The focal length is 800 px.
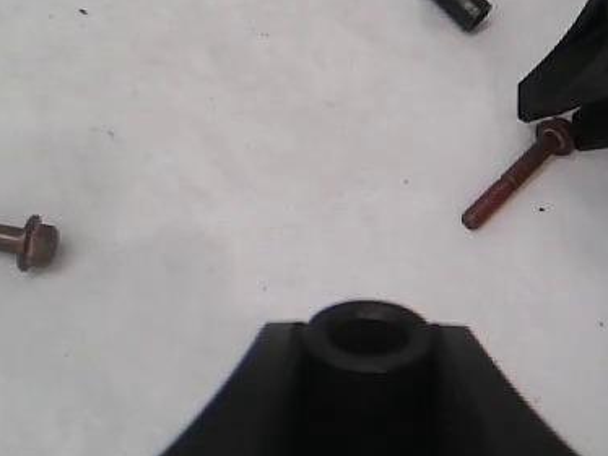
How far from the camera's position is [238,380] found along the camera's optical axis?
0.098m

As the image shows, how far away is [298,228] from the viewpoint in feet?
1.056

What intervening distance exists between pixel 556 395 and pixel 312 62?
17.4cm

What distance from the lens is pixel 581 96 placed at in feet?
0.998

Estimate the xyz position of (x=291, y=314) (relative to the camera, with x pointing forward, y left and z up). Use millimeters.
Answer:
(308, 4, -32)

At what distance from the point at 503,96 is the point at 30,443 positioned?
244 mm

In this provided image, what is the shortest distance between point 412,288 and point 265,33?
13.1 centimetres

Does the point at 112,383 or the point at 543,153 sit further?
the point at 543,153

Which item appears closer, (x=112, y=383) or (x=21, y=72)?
(x=112, y=383)

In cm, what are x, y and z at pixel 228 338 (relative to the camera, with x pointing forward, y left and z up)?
(29.9, 2.7, -4.0)

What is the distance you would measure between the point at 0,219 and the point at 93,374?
0.066 m

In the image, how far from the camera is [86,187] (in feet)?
1.014

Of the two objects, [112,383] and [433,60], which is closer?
[112,383]

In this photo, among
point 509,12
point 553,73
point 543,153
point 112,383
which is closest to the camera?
point 112,383

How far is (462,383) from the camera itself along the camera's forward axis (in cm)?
9.6

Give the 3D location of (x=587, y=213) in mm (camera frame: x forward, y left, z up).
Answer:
(356, -128, 6)

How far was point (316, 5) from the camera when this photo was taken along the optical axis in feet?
1.204

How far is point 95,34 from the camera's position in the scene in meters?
0.335

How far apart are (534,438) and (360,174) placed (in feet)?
0.840

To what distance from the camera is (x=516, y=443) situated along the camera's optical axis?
8.4cm

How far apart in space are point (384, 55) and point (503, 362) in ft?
0.482

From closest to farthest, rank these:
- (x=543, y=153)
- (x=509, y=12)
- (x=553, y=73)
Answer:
1. (x=553, y=73)
2. (x=543, y=153)
3. (x=509, y=12)

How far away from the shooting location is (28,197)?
0.993 ft
